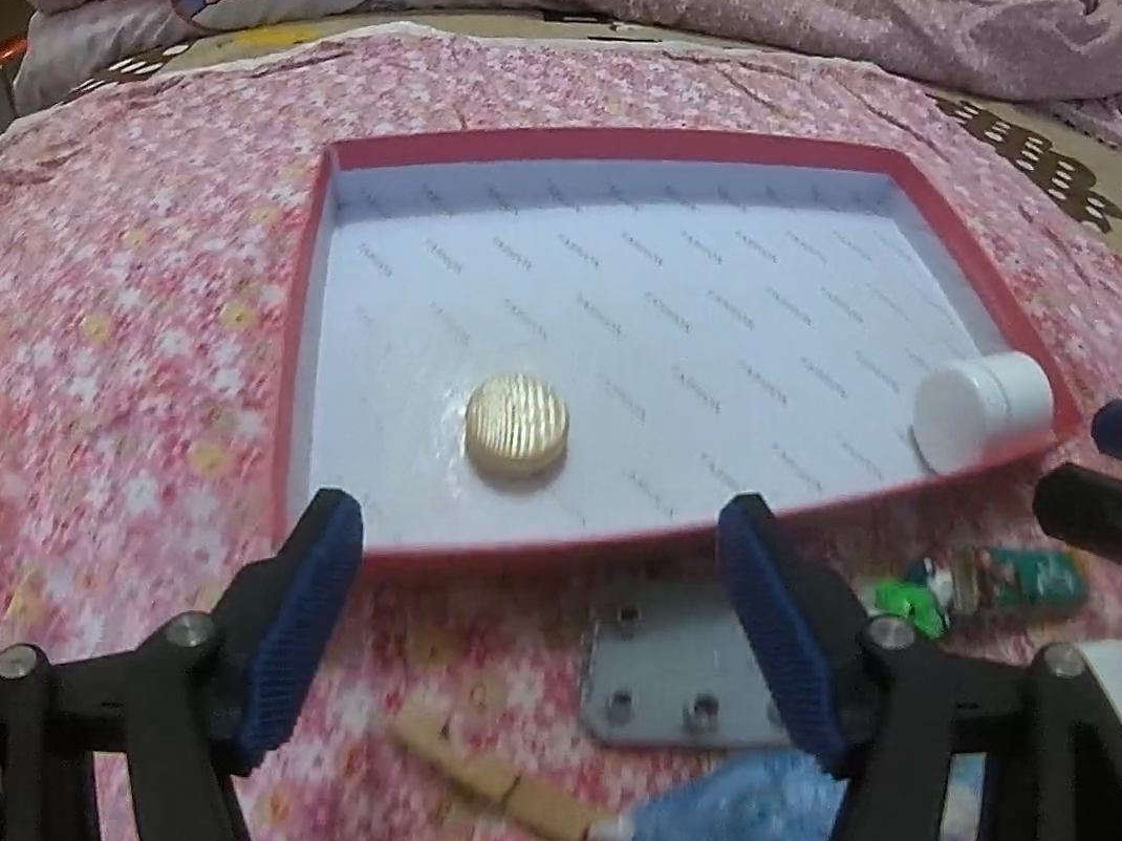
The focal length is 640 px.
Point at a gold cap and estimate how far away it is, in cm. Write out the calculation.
Location: (516, 429)
Edges: (462, 429), (568, 429)
Size in the image = 568 - 462 = 106 px
Physical size ≈ 3.1 cm
Depth = focal length × physical size / size in the image = 640 × 3.1 / 106 = 18.7 cm
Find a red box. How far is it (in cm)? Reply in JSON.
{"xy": [616, 149], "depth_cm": 27.1}
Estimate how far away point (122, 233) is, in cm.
25.6
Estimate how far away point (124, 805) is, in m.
0.110
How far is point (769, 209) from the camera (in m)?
0.288
